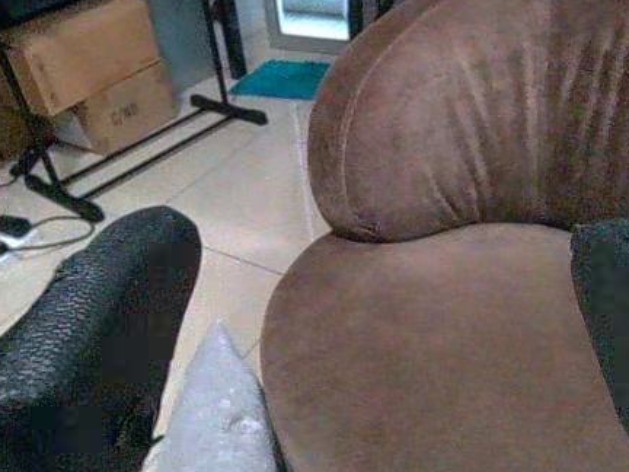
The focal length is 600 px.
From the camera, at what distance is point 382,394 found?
23.81 inches

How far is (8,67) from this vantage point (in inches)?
58.89

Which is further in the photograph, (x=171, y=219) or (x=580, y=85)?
(x=580, y=85)

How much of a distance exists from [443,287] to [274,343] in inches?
8.35

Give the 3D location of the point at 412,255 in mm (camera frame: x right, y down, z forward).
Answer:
(132, 26, 786)

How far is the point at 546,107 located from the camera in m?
0.753

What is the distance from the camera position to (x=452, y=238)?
32.14 inches

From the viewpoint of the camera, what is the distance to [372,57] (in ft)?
2.468

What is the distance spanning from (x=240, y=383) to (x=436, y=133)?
396 millimetres

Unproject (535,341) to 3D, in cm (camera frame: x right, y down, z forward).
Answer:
(23.5, 11.2, 62.6)

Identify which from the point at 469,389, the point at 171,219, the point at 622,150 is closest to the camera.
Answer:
the point at 171,219

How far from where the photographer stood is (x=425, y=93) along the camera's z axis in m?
0.752

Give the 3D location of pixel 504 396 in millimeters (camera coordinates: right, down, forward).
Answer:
(184, 155, 574)

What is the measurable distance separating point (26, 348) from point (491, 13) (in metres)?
0.792

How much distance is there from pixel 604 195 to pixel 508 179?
0.124 meters

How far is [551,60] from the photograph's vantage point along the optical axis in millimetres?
738

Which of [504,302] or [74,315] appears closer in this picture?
[74,315]

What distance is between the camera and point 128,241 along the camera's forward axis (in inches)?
3.29

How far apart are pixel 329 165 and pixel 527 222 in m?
0.299

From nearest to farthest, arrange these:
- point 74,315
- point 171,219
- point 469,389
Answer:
point 74,315
point 171,219
point 469,389

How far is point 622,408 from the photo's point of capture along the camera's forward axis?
0.086 meters

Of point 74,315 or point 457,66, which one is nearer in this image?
point 74,315

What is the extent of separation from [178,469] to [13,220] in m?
1.173
